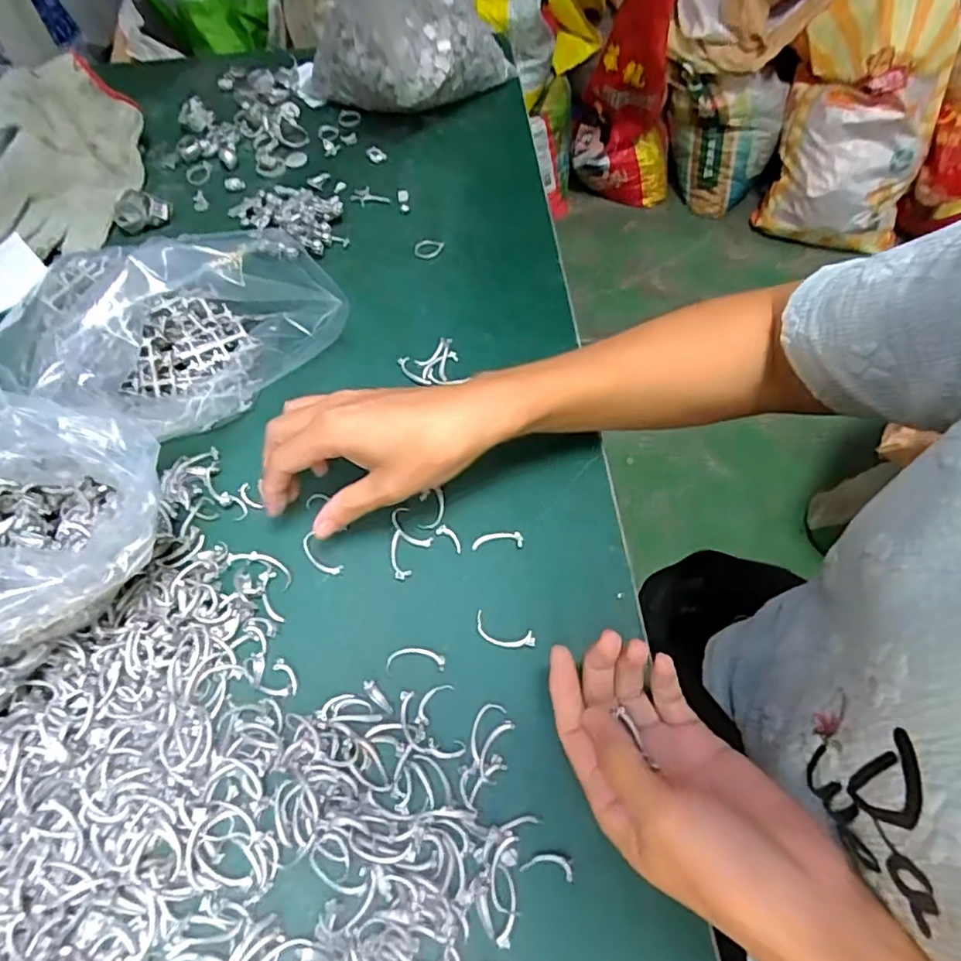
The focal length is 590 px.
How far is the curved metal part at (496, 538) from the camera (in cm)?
34.6
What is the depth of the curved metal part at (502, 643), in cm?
32.0
